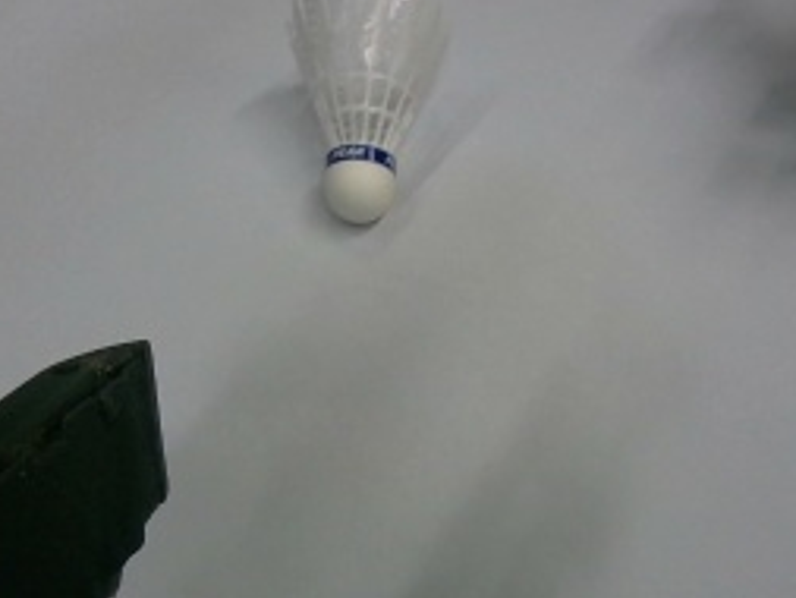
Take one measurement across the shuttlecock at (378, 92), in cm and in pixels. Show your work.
Physical size ≈ 4.7 cm
Opposite edges: (315, 106), (435, 81)
Size in pixels = √((435 − 315)² + (106 − 81)²) = 123 px
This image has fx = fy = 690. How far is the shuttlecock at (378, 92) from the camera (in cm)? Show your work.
Distance = focal length × physical size ÷ size in pixels = 690 × 4.7 ÷ 123 = 26.4 cm
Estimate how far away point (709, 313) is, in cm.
24.9
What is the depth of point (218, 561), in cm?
19.6
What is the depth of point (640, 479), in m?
0.216
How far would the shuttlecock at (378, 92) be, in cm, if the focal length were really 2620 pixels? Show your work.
Distance = focal length × physical size ÷ size in pixels = 2620 × 4.7 ÷ 123 = 100.1 cm
